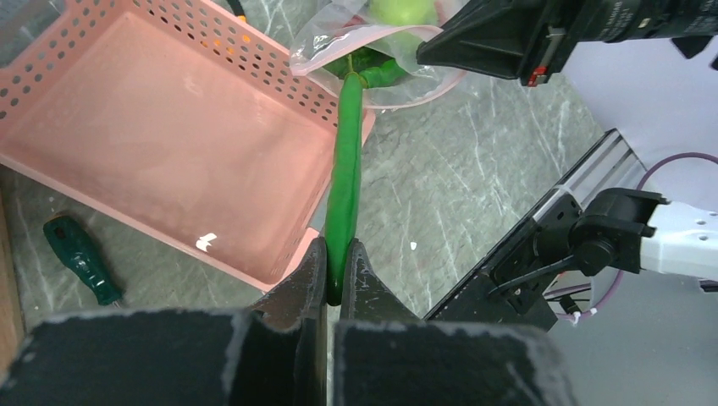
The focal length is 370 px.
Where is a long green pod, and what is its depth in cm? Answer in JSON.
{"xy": [342, 206], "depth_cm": 15.2}
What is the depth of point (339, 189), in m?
0.158
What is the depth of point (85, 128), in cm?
34.8
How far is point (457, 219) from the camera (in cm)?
47.7
